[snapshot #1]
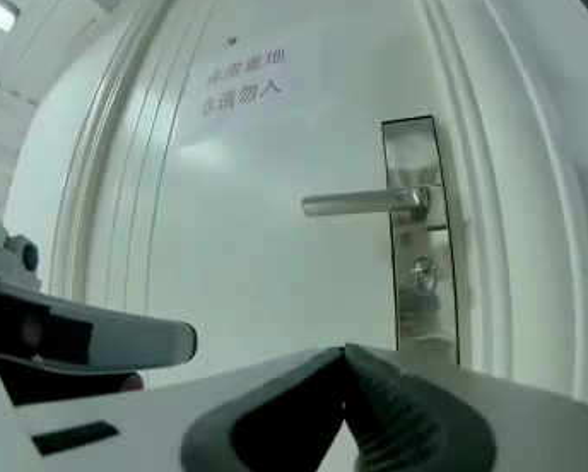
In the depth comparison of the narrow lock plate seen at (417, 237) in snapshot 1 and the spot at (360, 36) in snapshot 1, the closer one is the narrow lock plate seen at (417, 237) in snapshot 1.
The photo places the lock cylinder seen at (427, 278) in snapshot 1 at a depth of 0.255 metres.
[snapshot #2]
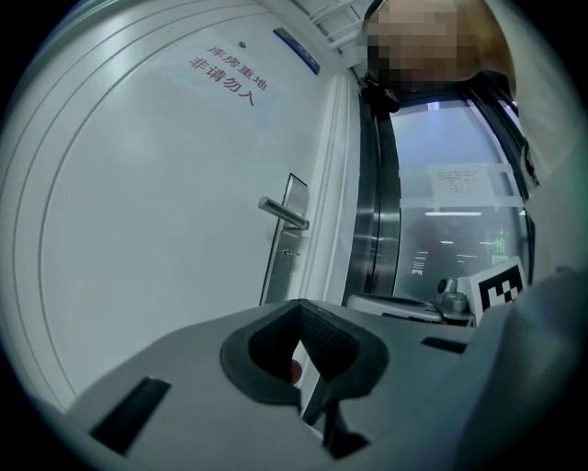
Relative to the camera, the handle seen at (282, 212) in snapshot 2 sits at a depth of 0.250 metres.
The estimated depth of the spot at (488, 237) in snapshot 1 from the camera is 0.215 metres.
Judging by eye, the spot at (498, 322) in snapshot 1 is 0.196 metres from the camera.
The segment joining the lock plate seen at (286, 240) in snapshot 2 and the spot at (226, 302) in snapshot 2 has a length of 0.188 metres.
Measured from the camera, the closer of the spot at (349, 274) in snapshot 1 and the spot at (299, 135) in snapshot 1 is the spot at (349, 274) in snapshot 1.
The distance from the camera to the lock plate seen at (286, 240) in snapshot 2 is 0.332 metres.
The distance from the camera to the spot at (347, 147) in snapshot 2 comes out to 0.469 metres.
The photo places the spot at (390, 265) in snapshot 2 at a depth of 0.556 metres.
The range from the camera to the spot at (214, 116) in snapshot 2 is 0.195 metres.
